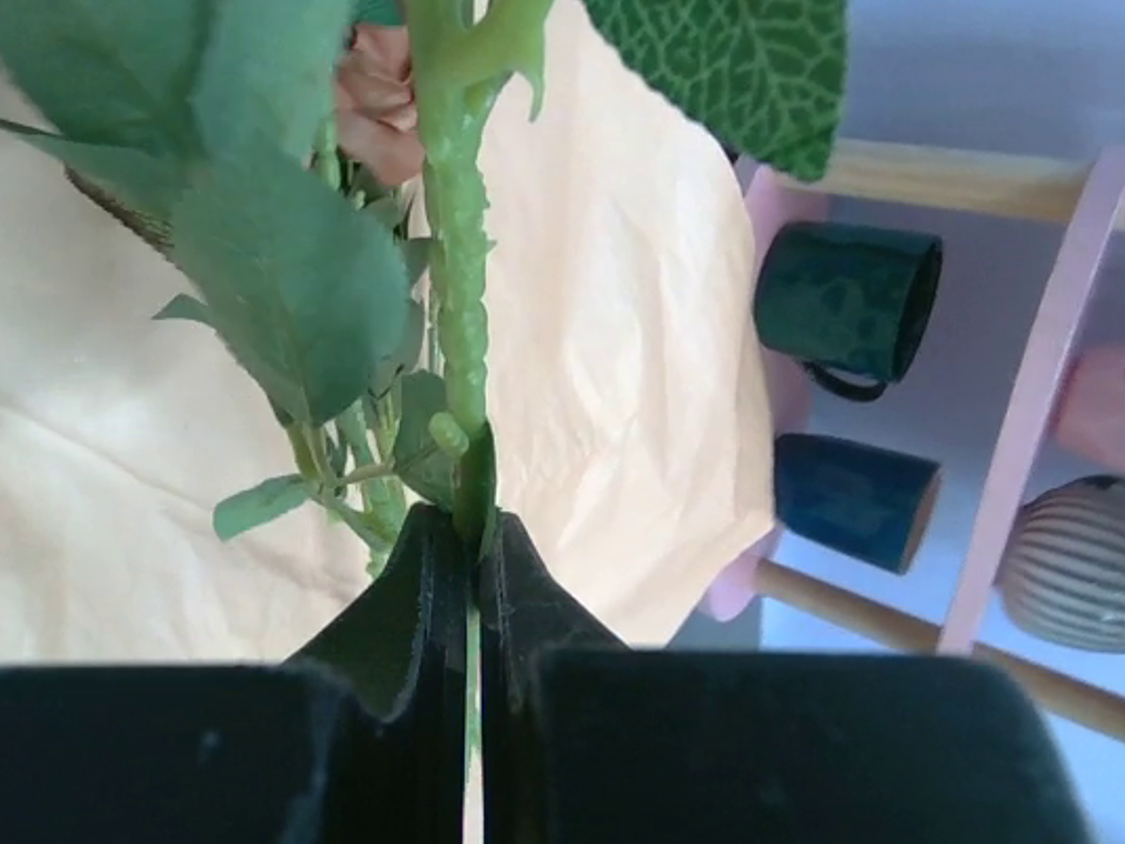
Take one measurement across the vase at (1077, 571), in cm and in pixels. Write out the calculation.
True size ≈ 10.3 cm
Endpoints: (1077, 480), (1077, 647)
Size in pixels = 647 − 480 = 167 px
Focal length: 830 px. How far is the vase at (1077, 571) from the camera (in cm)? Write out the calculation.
Distance from the camera = focal length × true size ÷ size in pixels = 830 × 10.3 ÷ 167 = 51.2 cm
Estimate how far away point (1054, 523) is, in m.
0.51
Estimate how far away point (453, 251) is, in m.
0.12
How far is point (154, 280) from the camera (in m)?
0.22
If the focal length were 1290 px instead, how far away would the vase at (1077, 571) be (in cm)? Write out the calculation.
Distance from the camera = focal length × true size ÷ size in pixels = 1290 × 10.3 ÷ 167 = 79.6 cm
